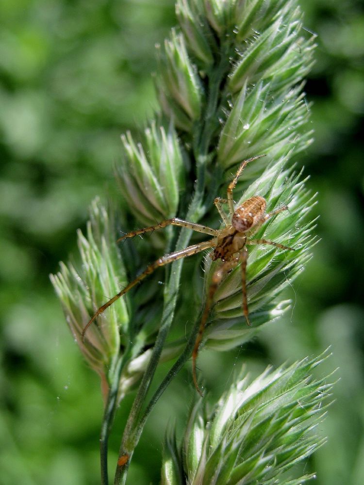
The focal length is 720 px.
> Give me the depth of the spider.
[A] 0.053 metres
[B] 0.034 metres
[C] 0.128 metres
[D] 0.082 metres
[A] 0.053 metres
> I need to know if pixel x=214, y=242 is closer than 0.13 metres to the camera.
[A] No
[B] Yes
[B] Yes
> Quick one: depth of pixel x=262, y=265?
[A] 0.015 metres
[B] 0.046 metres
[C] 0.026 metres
[B] 0.046 metres
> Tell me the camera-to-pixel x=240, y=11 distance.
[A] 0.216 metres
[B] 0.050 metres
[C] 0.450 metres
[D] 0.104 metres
[B] 0.050 metres
